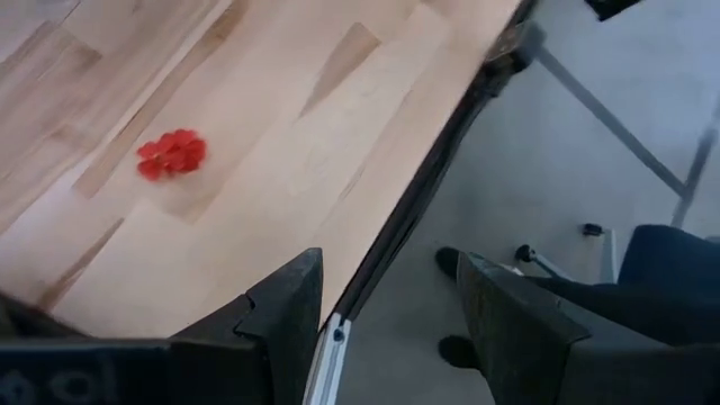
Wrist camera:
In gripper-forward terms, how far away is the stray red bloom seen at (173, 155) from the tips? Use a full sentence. Looking down the gripper's axis, the fingertips are behind the stray red bloom seen at (173, 155) by 7.4 inches.
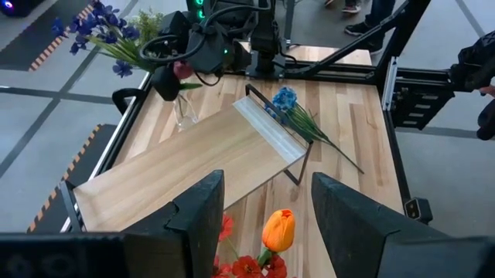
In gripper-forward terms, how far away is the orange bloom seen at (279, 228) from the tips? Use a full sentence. Looking down the gripper's axis, the fingertips are behind the orange bloom seen at (279, 228) by 4.4 inches.
